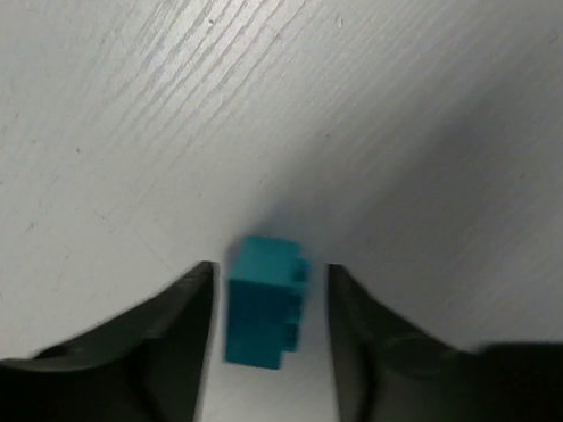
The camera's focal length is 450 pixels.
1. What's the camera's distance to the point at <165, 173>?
The depth is 15.7 centimetres.
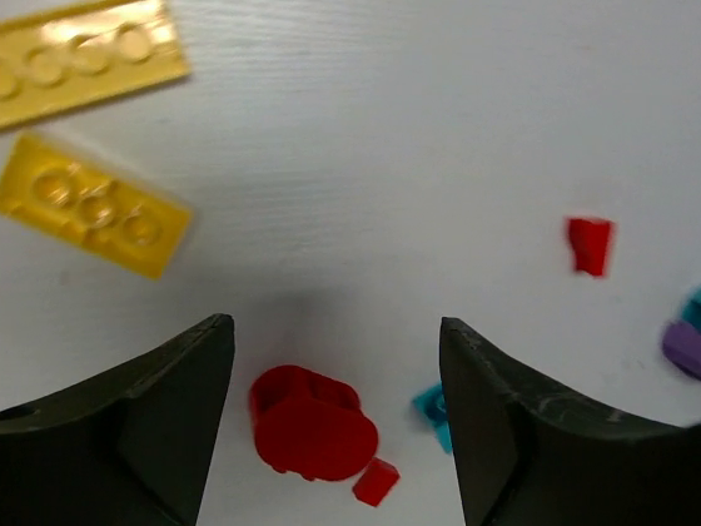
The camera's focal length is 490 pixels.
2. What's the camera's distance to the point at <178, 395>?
The depth is 10.4 centimetres.
